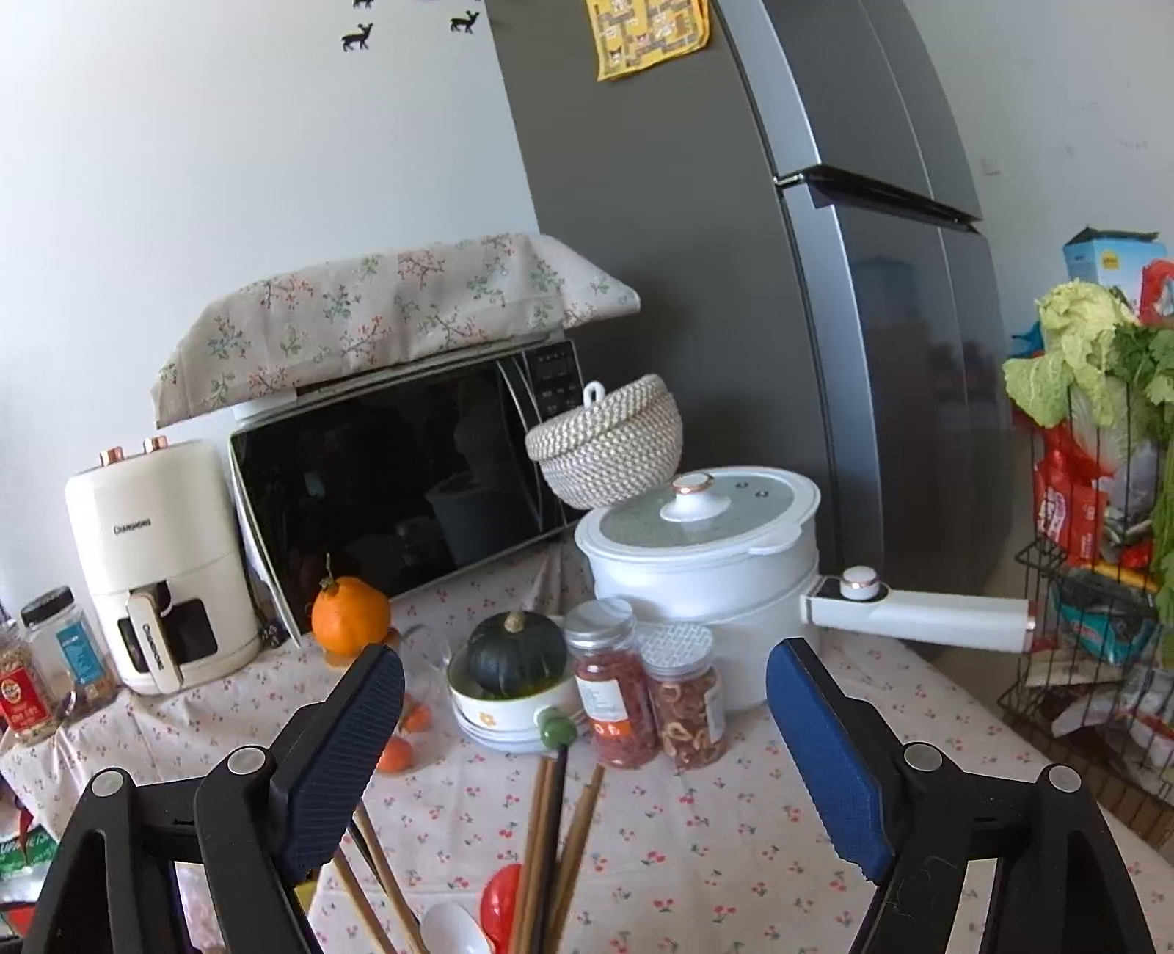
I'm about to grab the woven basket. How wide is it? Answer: ~161 mm
